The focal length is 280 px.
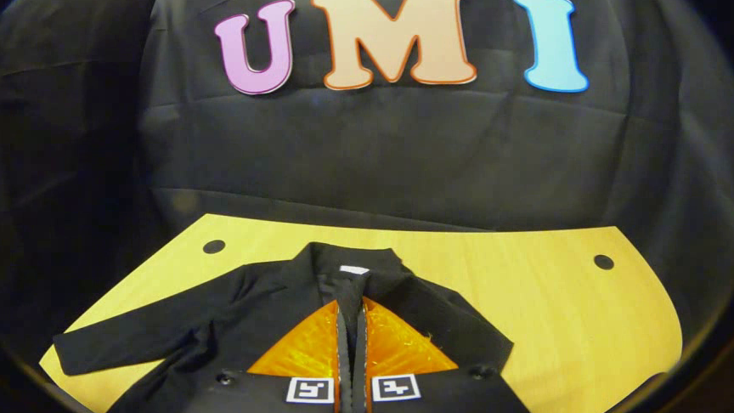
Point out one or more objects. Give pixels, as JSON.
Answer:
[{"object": "yellow table", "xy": [571, 313]}, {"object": "black long-sleeved garment", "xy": [418, 304]}]

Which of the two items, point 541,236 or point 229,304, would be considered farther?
point 541,236

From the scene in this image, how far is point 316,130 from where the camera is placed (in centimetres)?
71.0

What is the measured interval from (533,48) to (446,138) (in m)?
0.336

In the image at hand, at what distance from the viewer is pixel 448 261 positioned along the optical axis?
1.638 ft

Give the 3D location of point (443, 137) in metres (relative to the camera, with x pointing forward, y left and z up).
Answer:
(0.621, -0.180, 0.183)

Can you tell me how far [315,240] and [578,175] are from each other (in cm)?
64.7

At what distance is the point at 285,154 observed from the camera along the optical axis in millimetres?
768

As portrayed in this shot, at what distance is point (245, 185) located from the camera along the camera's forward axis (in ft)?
2.799

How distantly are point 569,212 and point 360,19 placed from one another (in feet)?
2.418

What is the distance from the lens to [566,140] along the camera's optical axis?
1.691 ft

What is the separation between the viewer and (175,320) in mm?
328

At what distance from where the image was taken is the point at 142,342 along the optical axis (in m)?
0.262

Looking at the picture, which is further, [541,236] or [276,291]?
[541,236]

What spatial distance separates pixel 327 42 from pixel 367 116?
9.62 inches

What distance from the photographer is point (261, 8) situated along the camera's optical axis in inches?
21.92

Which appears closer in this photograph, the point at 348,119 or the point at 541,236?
the point at 541,236

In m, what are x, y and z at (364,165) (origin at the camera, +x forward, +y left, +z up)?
(0.715, 0.006, 0.121)
